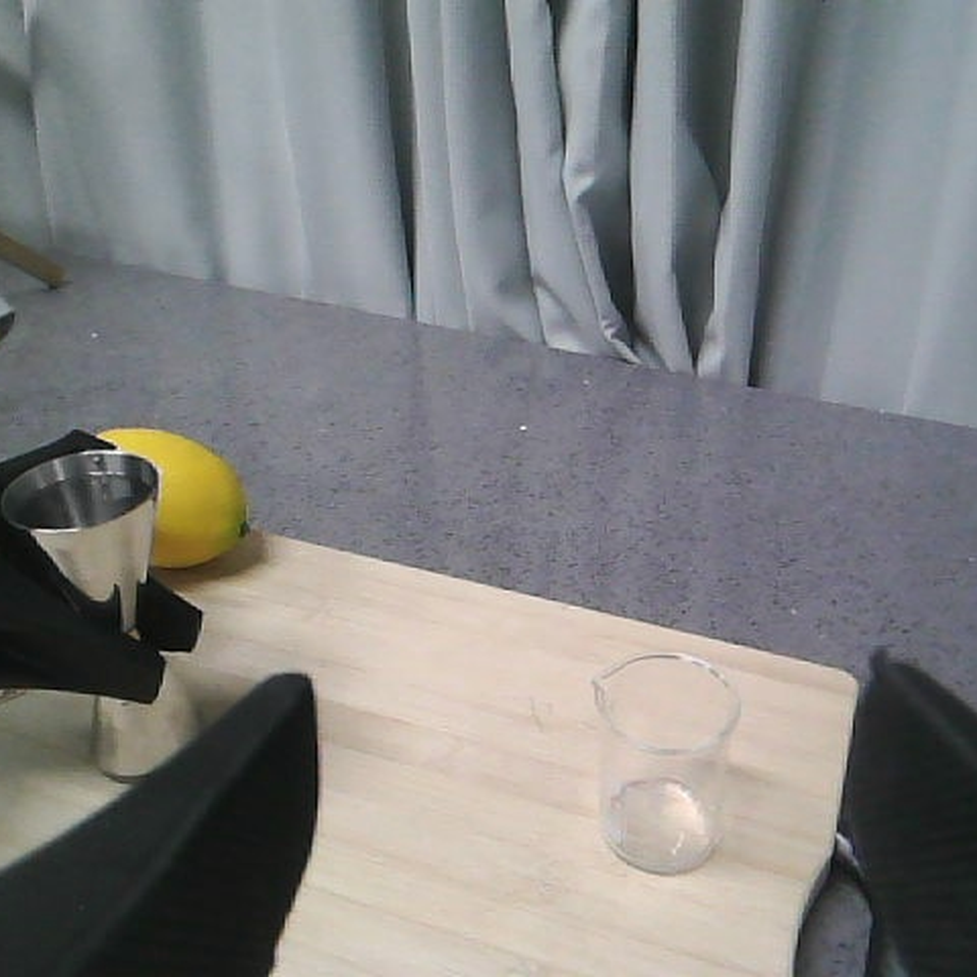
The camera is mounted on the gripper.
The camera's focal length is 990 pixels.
<question>Determine how far the end effector tips are from the lemon.</question>
<answer>38.8cm</answer>
<question>Say how far the tool tip is from the pale wooden board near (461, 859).</question>
<answer>25.7cm</answer>
<question>How far ahead, along the approach direction, is the jigger from the gripper fingers?</question>
<answer>21.8cm</answer>
<question>Checking alignment with the jigger: does the arm go left or right?</question>
<answer>left</answer>
